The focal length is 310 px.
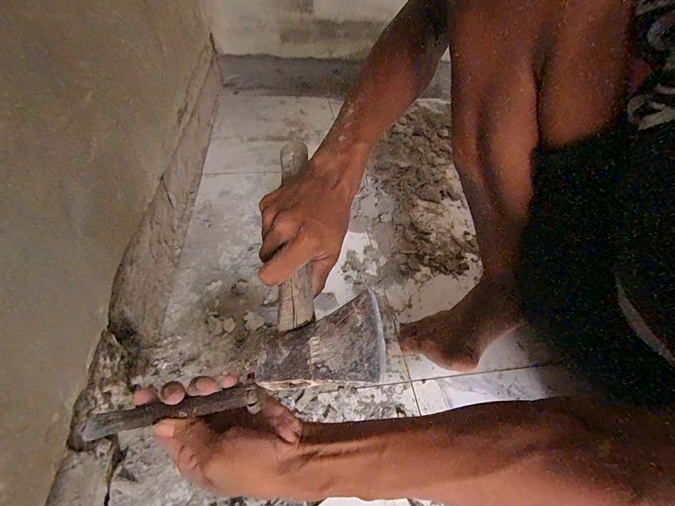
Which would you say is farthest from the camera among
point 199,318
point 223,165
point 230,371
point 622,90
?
point 223,165

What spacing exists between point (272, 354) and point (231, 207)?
450 millimetres

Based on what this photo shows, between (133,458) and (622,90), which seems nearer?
(622,90)

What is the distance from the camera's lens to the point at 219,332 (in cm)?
43.3

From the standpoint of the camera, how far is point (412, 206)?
65.1 centimetres

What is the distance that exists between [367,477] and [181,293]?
1.210ft

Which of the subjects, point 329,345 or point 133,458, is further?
point 133,458

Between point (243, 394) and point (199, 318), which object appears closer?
point (243, 394)

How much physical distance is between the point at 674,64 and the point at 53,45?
66.5 cm

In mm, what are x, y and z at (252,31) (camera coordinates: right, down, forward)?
(-230, -601, 843)

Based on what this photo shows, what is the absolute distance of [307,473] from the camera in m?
0.24

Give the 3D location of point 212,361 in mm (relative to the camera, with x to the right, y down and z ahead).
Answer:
(-165, 142, 409)

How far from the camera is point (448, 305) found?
1.630 ft

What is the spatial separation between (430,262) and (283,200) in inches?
13.75

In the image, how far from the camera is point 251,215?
608 mm

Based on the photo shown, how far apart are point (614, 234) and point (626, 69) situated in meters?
0.16

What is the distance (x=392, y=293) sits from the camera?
1.662ft

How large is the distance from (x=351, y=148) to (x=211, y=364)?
322 mm

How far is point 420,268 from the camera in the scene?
544mm

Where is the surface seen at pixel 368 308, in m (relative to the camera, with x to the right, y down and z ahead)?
(0.023, 0.040, 0.223)

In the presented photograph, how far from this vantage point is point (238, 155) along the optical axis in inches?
29.23

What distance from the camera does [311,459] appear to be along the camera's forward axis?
24.9 cm

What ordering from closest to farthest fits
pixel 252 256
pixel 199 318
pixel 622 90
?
1. pixel 622 90
2. pixel 199 318
3. pixel 252 256
